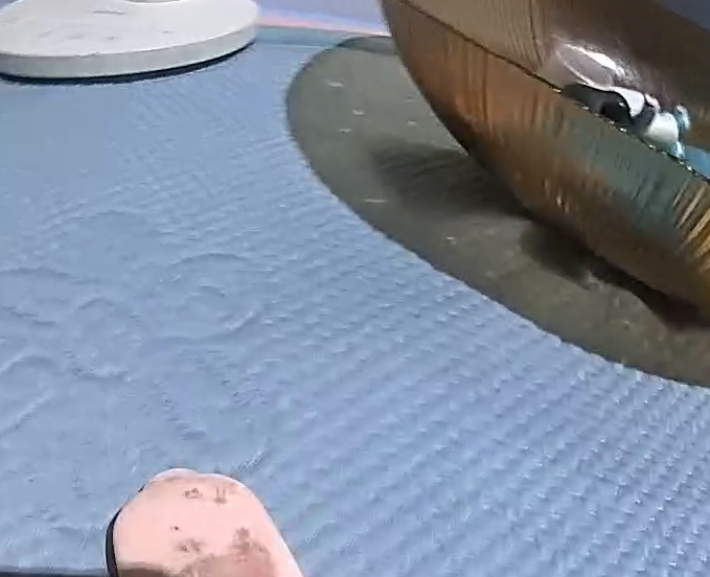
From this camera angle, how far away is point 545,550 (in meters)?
0.14

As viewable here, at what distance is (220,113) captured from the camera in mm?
267

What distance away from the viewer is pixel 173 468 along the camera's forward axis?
0.456 ft

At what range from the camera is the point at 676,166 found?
0.15m

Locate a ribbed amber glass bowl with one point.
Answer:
[632,162]

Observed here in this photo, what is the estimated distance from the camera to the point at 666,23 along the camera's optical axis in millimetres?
343

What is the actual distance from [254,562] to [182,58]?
24.7 centimetres

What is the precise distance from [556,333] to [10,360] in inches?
6.44

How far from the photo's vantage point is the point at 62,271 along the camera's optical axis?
18.2 centimetres

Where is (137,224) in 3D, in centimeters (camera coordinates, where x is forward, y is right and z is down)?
(20.3, -7.0, -2.3)

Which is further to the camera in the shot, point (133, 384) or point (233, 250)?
point (233, 250)

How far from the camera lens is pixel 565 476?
16.0 centimetres

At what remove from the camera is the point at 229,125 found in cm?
26.0

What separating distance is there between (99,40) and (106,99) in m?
0.04

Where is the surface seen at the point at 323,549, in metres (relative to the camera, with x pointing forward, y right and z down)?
(0.132, -0.006, 0.056)

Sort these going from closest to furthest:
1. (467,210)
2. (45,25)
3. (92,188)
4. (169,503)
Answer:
(169,503), (92,188), (467,210), (45,25)

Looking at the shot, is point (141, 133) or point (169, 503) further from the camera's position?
point (141, 133)

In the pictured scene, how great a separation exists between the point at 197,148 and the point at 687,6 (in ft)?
1.19
